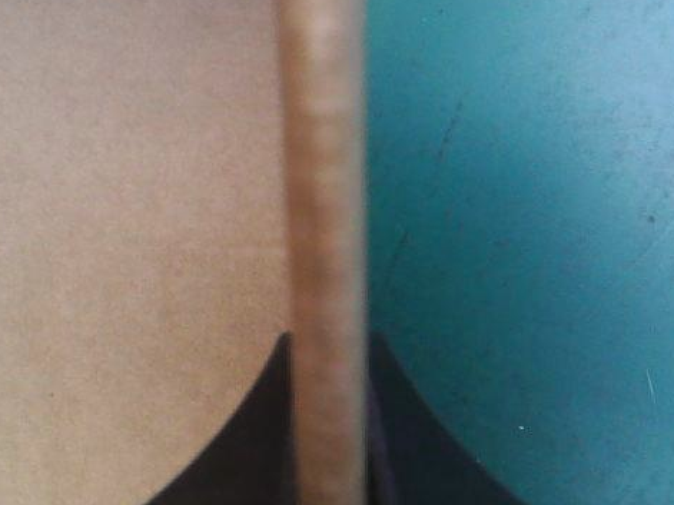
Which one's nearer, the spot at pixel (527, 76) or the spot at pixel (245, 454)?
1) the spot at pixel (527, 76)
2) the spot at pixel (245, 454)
2) the spot at pixel (245, 454)
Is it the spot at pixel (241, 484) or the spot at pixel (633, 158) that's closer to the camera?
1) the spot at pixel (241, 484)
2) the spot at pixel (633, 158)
1) the spot at pixel (241, 484)
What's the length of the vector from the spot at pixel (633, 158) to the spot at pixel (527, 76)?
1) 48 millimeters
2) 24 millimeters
1) 48 millimeters
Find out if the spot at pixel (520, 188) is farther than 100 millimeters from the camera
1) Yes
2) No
1) Yes
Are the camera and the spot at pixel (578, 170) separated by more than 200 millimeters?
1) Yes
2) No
1) Yes
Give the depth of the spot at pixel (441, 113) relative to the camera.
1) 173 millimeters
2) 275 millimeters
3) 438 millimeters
2) 275 millimeters
